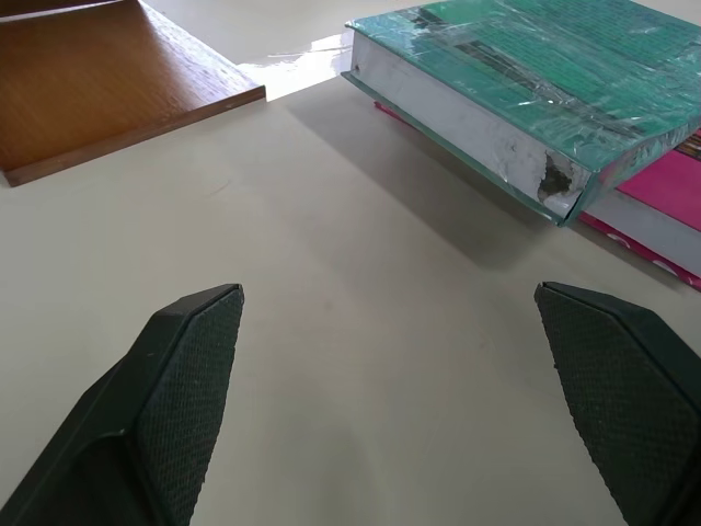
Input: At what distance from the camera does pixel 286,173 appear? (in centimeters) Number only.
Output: 23.3
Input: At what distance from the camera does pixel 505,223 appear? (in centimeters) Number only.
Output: 22.5
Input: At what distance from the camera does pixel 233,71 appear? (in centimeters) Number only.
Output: 28.7
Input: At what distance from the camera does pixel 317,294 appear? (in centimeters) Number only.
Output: 18.2
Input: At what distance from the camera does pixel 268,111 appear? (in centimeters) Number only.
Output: 27.2
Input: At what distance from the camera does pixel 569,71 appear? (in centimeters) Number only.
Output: 22.6
